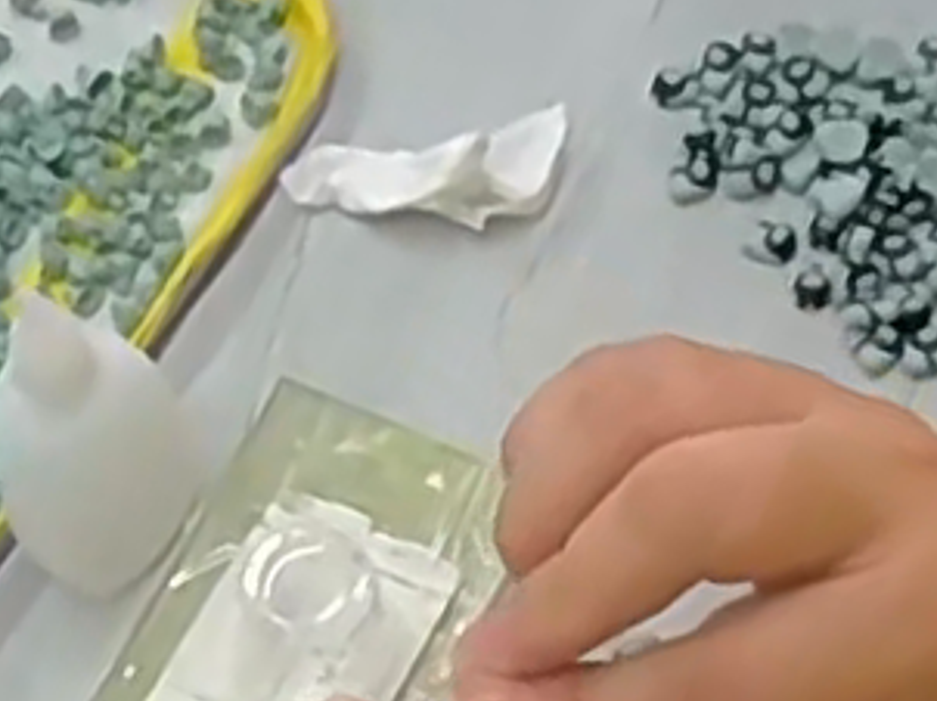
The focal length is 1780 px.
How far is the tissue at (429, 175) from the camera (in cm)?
43.6
